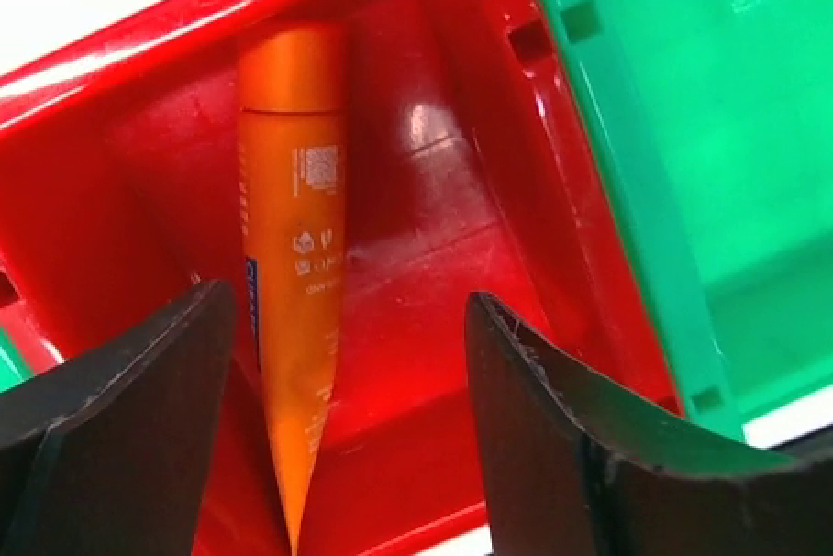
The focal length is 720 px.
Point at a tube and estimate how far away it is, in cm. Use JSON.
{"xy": [290, 72], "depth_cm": 17.5}
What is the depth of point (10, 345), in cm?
14.3
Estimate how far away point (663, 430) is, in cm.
7.7
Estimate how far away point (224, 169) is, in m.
0.211
